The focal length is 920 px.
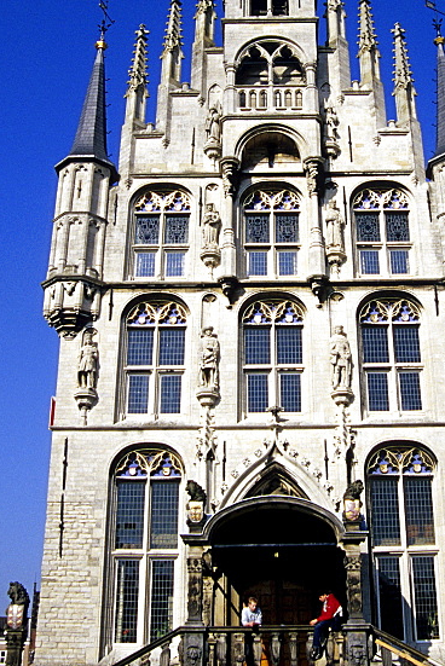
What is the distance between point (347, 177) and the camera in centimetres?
2788

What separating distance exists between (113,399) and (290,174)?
8785 mm

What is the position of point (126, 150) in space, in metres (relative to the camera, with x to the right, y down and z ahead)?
(-3.01, -5.74, 28.76)

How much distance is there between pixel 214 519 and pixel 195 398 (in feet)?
16.2

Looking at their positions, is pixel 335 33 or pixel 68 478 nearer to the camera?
pixel 68 478

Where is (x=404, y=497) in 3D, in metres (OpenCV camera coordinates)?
(4.83, 4.35, 24.28)

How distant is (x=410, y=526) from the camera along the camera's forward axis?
24174mm

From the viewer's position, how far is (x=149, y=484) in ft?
81.6

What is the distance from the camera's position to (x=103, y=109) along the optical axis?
29481 mm

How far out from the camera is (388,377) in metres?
25.6

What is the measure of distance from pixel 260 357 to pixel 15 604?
31.5 feet

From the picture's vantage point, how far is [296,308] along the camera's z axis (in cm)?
2655

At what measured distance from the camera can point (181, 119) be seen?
29.1 meters

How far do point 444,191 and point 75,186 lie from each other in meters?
11.0

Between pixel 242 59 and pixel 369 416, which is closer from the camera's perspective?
pixel 369 416

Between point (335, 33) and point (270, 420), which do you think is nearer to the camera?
point (270, 420)

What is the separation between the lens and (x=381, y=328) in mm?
26248

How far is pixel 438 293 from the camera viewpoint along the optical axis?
2614cm

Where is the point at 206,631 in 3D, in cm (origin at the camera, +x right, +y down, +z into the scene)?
(-32, 611, 1914)

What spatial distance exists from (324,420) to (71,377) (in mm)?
7076

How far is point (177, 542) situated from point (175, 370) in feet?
15.5
